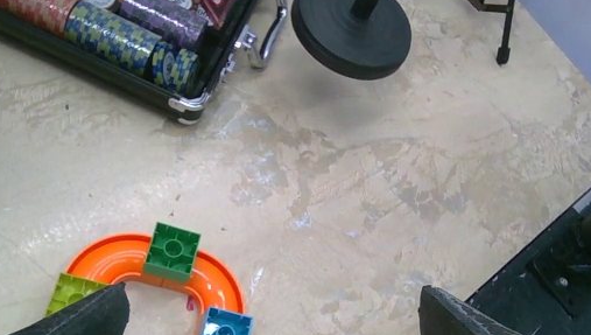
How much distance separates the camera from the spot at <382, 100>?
around 55.1 centimeters
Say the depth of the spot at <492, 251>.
around 50.0 centimeters
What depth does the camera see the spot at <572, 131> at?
around 66.3 centimeters
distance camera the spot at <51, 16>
around 39.7 centimeters
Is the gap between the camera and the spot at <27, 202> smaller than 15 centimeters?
no
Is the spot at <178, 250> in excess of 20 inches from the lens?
no
